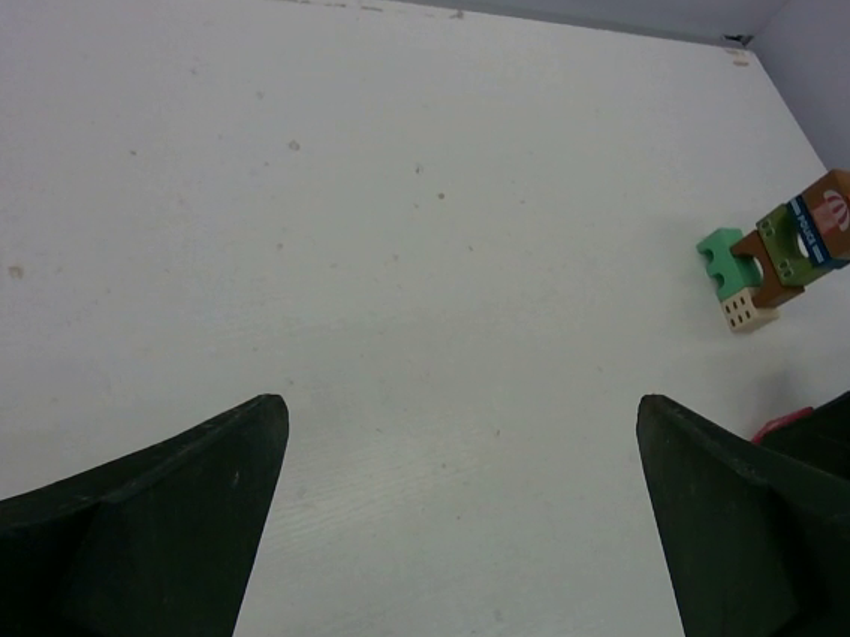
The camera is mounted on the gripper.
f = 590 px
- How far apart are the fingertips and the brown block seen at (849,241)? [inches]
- 16.3 inches.
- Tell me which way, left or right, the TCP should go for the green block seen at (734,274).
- Right.
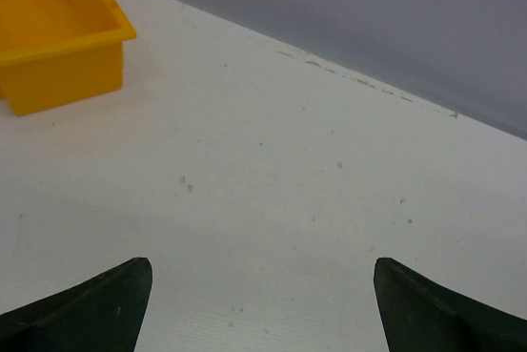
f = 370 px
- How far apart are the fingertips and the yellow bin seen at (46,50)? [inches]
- 11.2 inches.
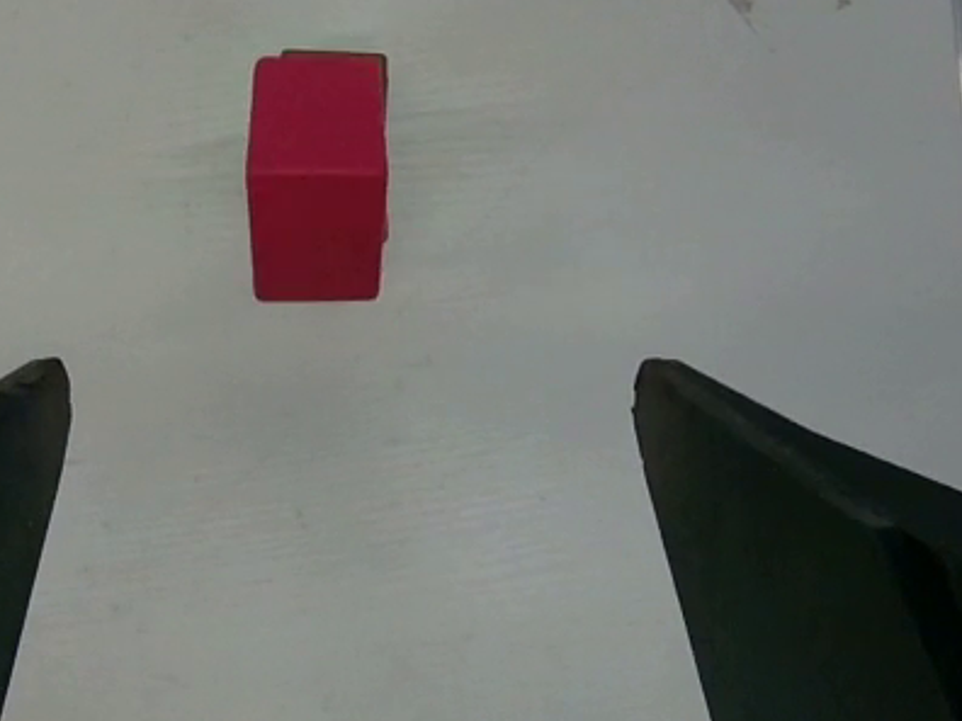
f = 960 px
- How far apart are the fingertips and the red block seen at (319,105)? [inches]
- 3.1 inches.
